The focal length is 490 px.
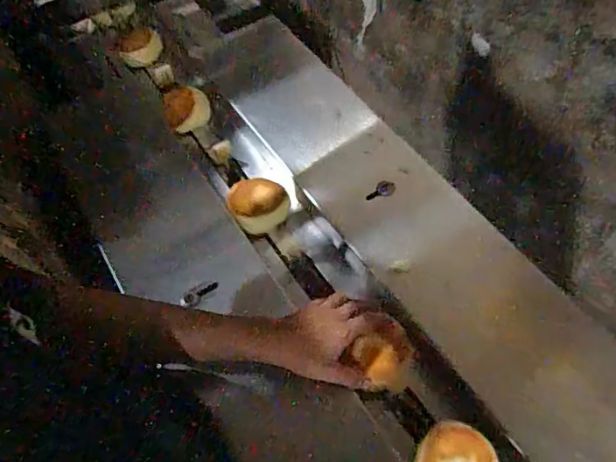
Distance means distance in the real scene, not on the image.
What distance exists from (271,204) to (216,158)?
5.29 inches

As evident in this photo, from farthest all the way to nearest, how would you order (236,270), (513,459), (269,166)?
(269,166)
(236,270)
(513,459)

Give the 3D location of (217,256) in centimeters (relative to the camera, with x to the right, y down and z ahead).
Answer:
(-11.6, 3.3, 62.7)

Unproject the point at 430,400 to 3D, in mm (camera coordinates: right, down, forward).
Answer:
(129, 179, 533)

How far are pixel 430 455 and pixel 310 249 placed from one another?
11.34 inches

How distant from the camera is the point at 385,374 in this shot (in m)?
0.539

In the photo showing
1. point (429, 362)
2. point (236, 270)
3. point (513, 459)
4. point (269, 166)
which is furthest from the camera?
point (269, 166)

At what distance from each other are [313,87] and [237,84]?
0.143 m

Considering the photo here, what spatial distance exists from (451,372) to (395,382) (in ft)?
0.207

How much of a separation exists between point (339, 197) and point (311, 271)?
0.108 m

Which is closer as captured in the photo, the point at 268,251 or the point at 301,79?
the point at 268,251

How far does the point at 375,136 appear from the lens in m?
0.704

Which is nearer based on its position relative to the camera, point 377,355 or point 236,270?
point 377,355

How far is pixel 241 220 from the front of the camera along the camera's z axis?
67.0cm

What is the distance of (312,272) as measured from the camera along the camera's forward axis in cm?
66.8

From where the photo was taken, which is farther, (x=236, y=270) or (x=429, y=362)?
(x=236, y=270)

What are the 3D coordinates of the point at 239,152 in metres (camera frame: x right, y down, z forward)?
(-0.108, -0.123, 0.769)

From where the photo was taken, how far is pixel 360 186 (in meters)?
0.678

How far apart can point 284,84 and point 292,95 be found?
0.092 feet

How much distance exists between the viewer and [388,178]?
2.219 ft

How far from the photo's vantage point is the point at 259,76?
2.734 feet

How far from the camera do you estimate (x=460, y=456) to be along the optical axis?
503 mm

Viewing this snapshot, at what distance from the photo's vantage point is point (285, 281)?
0.638 m
